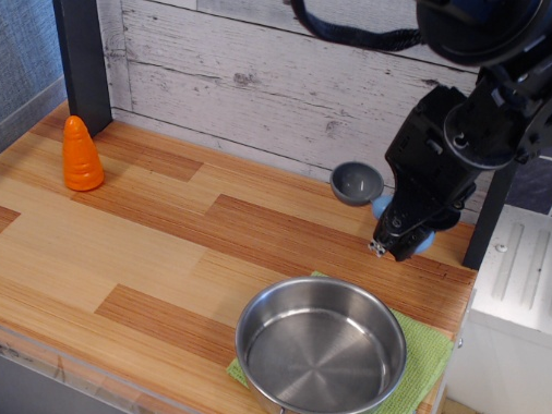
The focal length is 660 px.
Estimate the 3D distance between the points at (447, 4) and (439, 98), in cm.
15.5
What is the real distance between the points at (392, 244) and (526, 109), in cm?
10.4
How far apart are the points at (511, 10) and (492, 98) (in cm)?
10.0
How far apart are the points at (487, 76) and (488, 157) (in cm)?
4.2
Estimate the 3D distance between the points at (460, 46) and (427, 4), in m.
0.022
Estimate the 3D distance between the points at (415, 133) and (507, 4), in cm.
13.9
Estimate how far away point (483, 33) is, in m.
0.220
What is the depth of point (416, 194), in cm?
37.4
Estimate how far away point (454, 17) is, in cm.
21.6
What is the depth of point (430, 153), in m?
0.357
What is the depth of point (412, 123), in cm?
35.3
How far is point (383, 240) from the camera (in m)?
0.378
